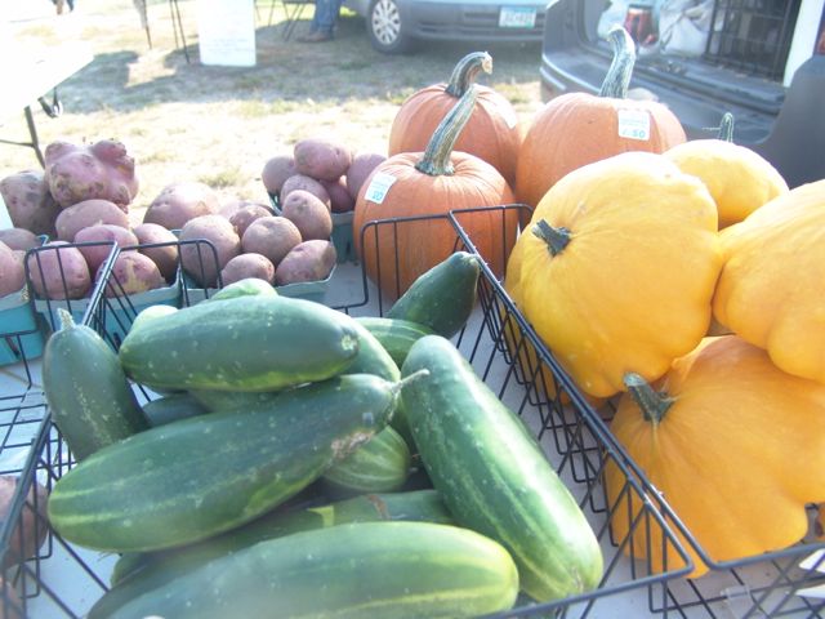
> So which is further, the cucumber at [215, 466] or the pumpkin stem at [447, 137]?
the pumpkin stem
> I'd like the distance from the camera to the orange pumpkin at [428, 200]. Use cm.
82.3 centimeters
> Give me the range from the camera to the pumpkin at [620, 268]. Use cm.
60.3 centimeters
> Distance of the red potato at [90, 173] from the lens, in cm?
87.8 centimeters
> Determine whether pixel [798, 141] is positioned farther from the camera than pixel [231, 353]. (yes/no)
yes
> Along the viewing direction, how far away is pixel [215, 325], in cm?
54.3 centimeters
